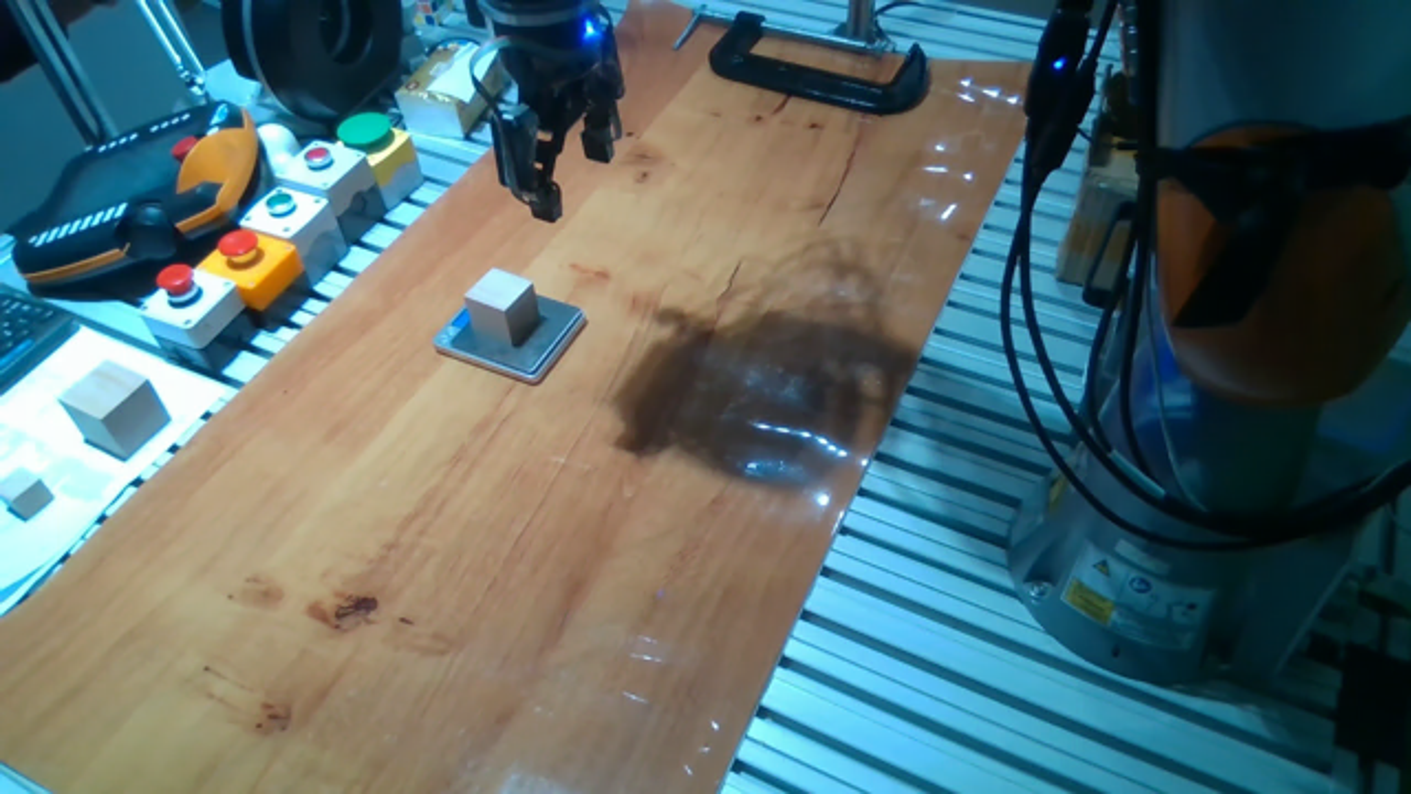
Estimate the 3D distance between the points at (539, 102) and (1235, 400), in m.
0.502
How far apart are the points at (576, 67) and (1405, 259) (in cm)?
52.0
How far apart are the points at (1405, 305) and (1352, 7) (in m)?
0.144
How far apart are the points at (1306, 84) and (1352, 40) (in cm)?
2.4
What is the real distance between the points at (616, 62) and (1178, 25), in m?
0.457
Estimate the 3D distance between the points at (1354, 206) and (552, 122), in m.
0.523
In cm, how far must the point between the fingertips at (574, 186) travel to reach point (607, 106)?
7.0
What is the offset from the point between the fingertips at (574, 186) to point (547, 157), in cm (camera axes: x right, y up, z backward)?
-1.1, 0.6, 7.4
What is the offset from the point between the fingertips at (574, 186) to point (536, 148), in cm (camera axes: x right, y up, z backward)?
-1.9, 1.4, 7.1
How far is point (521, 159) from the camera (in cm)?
74.4
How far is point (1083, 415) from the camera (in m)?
0.727
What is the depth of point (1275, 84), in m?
0.458
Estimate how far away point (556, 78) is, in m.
0.728
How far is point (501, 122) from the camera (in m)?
0.732
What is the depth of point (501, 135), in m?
0.738
